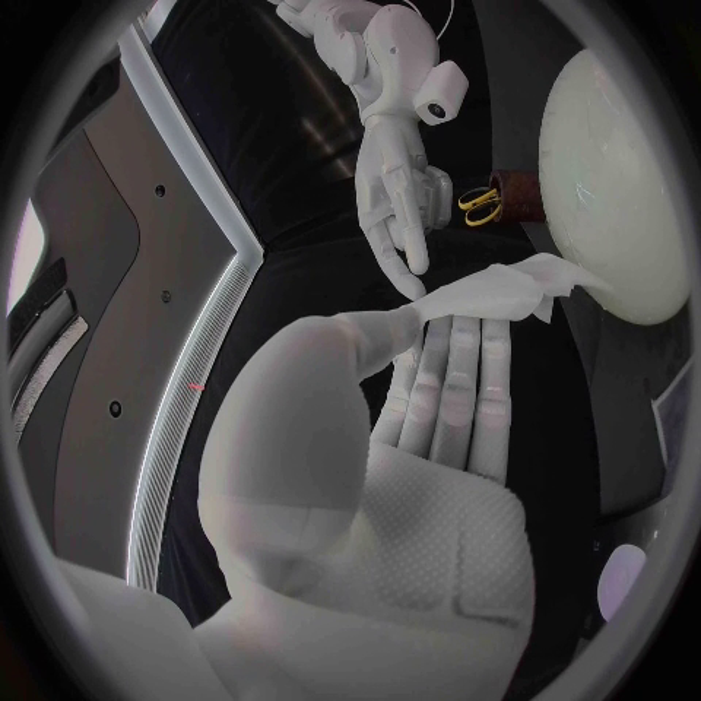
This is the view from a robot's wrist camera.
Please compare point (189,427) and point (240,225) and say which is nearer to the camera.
point (189,427)
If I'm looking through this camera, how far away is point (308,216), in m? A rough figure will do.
1.23 meters
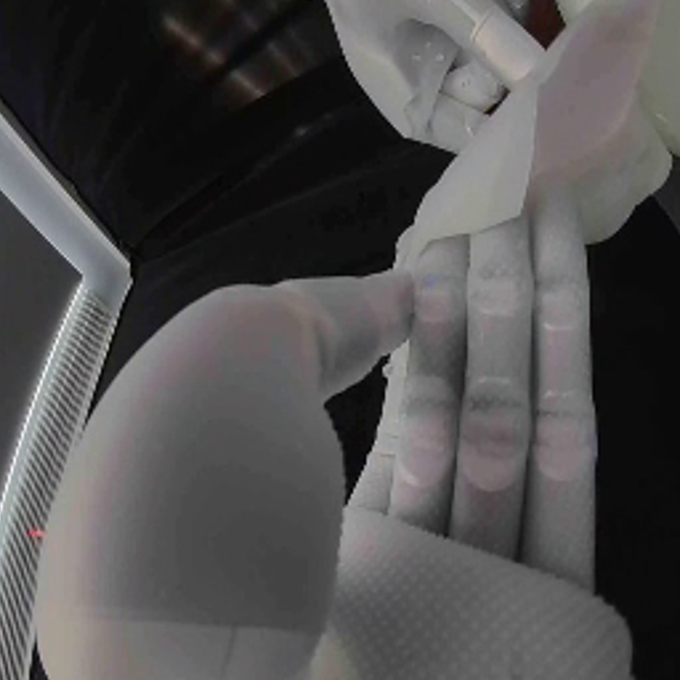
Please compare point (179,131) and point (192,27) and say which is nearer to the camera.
point (192,27)
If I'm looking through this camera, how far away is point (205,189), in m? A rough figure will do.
1.29 meters
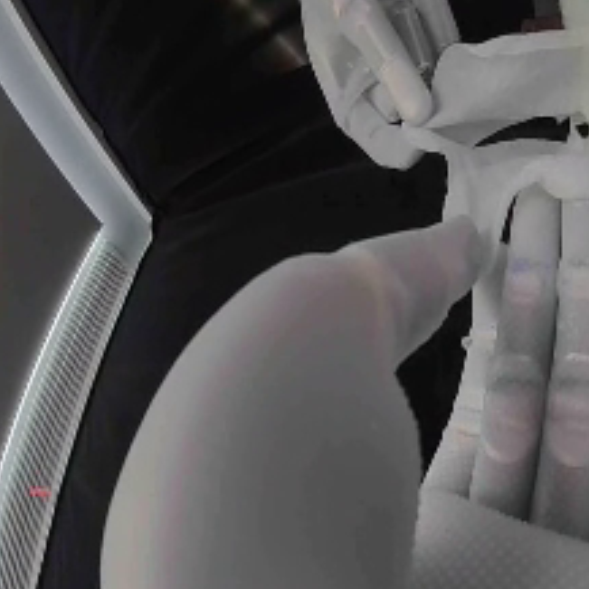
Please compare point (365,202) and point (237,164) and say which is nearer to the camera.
point (365,202)
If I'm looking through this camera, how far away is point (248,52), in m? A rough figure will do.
1.17 meters
